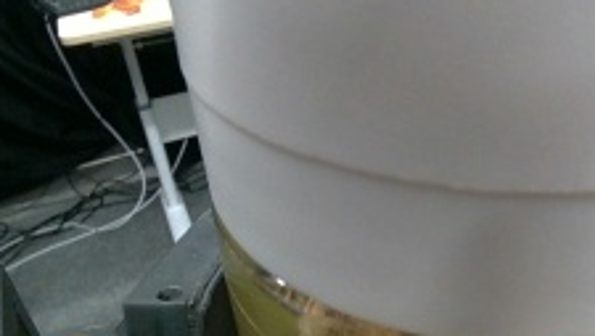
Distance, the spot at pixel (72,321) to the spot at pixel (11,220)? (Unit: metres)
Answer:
0.63 m
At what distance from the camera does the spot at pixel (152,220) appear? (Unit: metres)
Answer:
2.00 m
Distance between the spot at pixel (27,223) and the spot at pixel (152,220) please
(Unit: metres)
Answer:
0.43 m
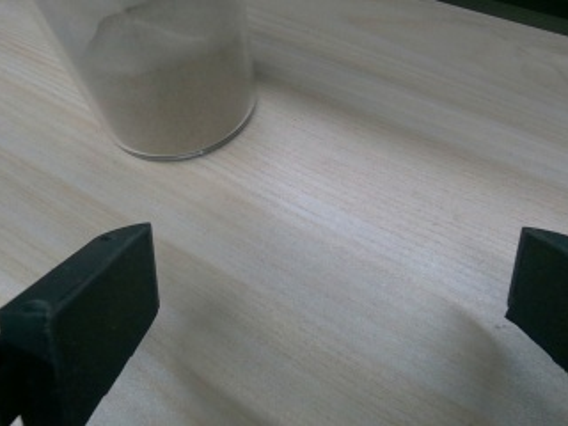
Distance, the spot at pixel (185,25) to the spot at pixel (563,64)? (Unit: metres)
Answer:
0.18 m
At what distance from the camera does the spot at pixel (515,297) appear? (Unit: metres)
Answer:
0.09 m
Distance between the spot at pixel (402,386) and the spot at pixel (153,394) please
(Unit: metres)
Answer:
0.08 m
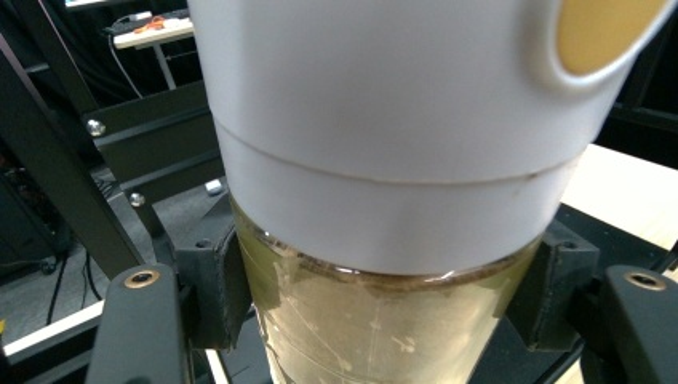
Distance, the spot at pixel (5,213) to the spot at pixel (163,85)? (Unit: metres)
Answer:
0.94 m
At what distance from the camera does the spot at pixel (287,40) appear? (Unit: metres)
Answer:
0.04 m
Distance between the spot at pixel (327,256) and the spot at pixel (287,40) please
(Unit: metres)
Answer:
0.03 m
